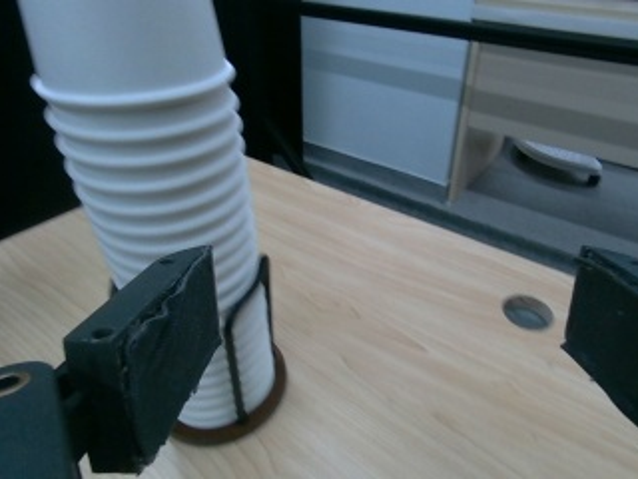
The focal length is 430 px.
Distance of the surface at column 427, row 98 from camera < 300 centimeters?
Yes
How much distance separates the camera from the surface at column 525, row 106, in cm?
Around 137.2 centimeters.
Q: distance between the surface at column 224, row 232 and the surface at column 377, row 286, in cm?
Looks like 25.1 centimeters.
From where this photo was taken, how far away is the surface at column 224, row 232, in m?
Maybe 0.238 meters.
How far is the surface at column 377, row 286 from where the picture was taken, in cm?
Roughly 45.5 centimeters.
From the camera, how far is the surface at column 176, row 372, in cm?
Maybe 7.8 centimeters.
